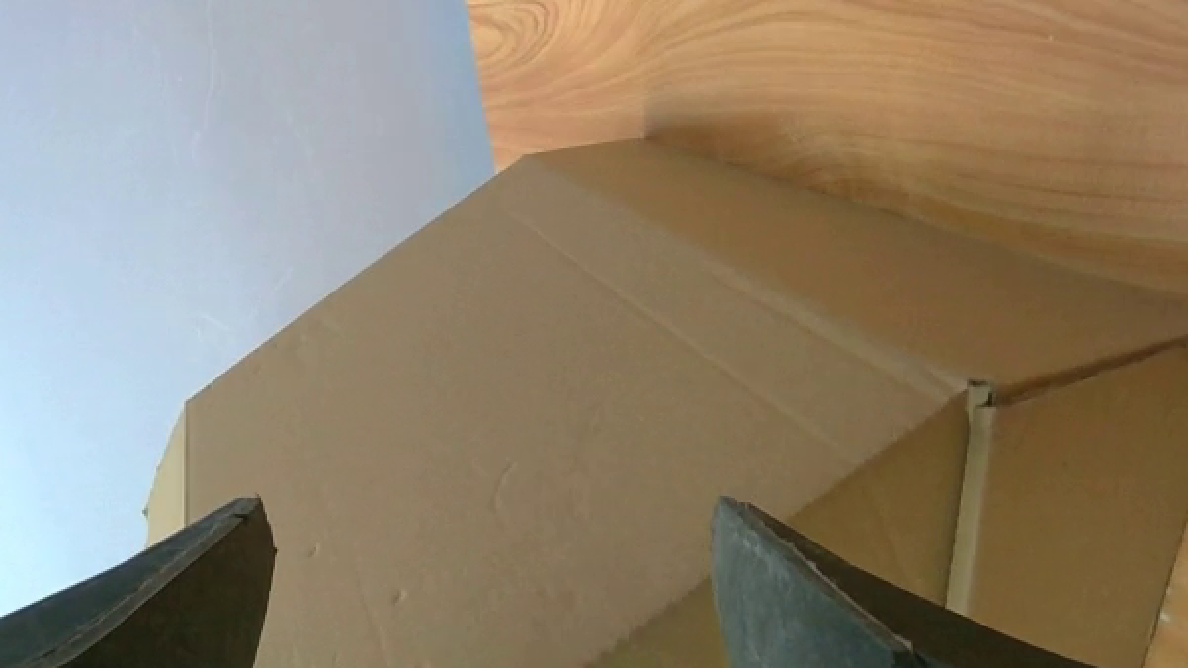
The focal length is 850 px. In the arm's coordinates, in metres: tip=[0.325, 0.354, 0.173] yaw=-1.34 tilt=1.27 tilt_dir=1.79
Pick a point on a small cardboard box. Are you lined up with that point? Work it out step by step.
Small cardboard box: pixel (663, 333)
Going straight down, the gripper lands at: (854, 412)
Gap right in the picture ≈ -0.057 m
Gap up in the picture ≈ -0.027 m (measured in the arm's xy plane; from this camera angle, the point appears above the landing spot)
Picture right, in the arm's axes = (cos(yaw), sin(yaw)) = (cos(-1.34), sin(-1.34)) = (0.229, -0.973)
Picture up, in the arm's axes = (-sin(yaw), cos(yaw)) = (0.973, 0.229)
Move = gap right × picture right + gap up × picture up = -0.057 × (0.229, -0.973) + (-0.027) × (0.973, 0.229) = (-0.039, 0.049) m
New position = tip + move = (0.325, 0.354) + (-0.039, 0.049) = (0.286, 0.403) m
Length of the move = √((-0.039)² + 0.049²) = 0.063 m
Lined up (within 0.02 m)? 0.063 ≥ 0.02, so no
